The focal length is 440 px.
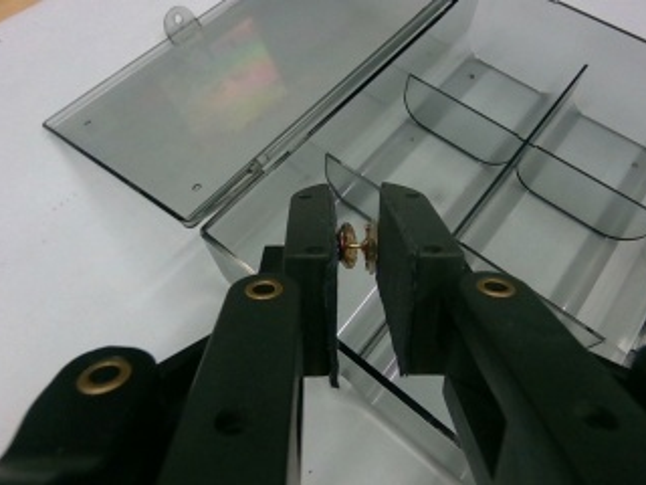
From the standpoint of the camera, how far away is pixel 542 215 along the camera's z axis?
7.65 inches

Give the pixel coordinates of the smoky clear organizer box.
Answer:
(544,190)

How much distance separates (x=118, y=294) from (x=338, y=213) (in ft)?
0.32

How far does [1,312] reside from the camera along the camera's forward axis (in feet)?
0.57

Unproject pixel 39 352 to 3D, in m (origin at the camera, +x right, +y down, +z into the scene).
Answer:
(-0.109, 0.042, 0.168)

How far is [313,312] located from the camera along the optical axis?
0.280 ft

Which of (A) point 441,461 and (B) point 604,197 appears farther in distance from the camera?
(B) point 604,197

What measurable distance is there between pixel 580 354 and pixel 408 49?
16.0 centimetres

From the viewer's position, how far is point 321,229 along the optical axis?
0.09 metres

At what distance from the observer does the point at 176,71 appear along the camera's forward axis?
23.4 centimetres

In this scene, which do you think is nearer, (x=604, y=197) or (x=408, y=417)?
(x=408, y=417)

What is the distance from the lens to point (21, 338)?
0.17 metres

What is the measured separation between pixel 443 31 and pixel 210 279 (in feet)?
0.51

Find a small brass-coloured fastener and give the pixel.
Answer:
(354, 247)

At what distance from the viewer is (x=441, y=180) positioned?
200 millimetres

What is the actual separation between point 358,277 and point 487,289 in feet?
0.34

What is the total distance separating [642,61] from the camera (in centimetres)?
18.5

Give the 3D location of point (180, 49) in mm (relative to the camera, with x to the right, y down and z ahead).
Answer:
(-79, -107, 243)

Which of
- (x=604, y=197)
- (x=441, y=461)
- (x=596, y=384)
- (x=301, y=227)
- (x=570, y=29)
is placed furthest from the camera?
(x=570, y=29)
